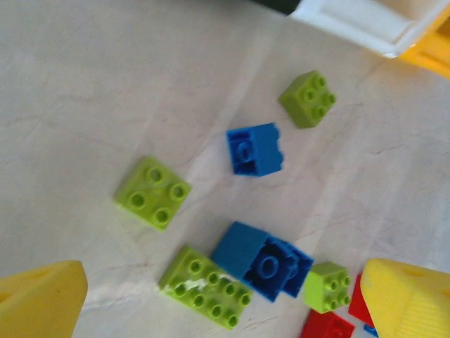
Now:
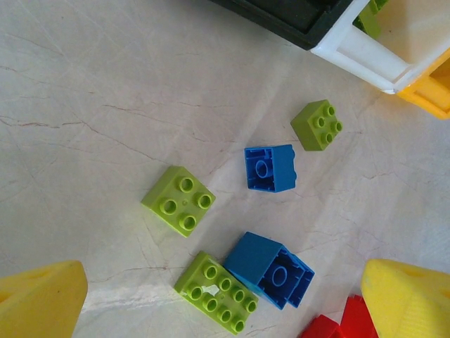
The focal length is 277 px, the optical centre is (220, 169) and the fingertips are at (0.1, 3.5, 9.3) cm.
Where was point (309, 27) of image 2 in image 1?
out of view
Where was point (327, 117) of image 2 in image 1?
[317, 90]
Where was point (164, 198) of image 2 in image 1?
[132, 192]
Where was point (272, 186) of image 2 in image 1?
[256, 170]
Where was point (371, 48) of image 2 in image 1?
[363, 6]
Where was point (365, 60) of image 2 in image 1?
[358, 21]
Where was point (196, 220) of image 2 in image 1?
[171, 212]
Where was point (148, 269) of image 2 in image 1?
[128, 267]
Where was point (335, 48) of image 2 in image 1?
[318, 9]
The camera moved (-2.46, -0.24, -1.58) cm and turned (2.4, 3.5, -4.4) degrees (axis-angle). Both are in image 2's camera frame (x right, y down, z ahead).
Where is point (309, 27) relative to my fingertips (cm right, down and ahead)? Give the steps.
Same point in image 1: out of view, so can't triangulate
Estimated depth ≈ 19.0 cm
Right of the camera = (x - centre x) * depth / focal length = (309 - 220) * 19.0 / 277 = 6.1 cm
Down from the camera = (y - centre y) * depth / focal length = (27 - 169) * 19.0 / 277 = -9.7 cm
Offset = (right, down, depth) - fingertips = (6.1, -9.7, 19.0) - (0.1, 3.5, 9.3) = (6.0, -13.2, 9.7) cm
Between the fingers? no
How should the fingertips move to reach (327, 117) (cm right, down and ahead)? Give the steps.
Same point in image 1: (317, 90)
Lens distortion: small
Corrected for the turn = (317, 90) rotated by (-2.4, -3.5, 4.4) degrees = (303, 111)
Parallax in x = 303 - 327 = -24 px
Pixels from centre = 303 - 220 = 83 px
Depth = (focal length * move right - pixels from centre * move ahead) / parallax = (277 * (-2.46) - 83 * (-1.58)) / (-24) = (-681.42 - (-131.14)) / (-24) = -550.28 / (-24) = 22.9 cm
Right of the camera = (x - centre x) * depth / focal length = (327 - 220) * 22.9 / 277 = 8.8 cm
Down from the camera = (y - centre y) * depth / focal length = (117 - 169) * 22.9 / 277 = -4.3 cm
Offset = (right, down, depth) - fingertips = (8.8, -4.3, 22.9) - (0.1, 3.5, 9.3) = (8.7, -7.8, 13.6) cm
Between the fingers? no
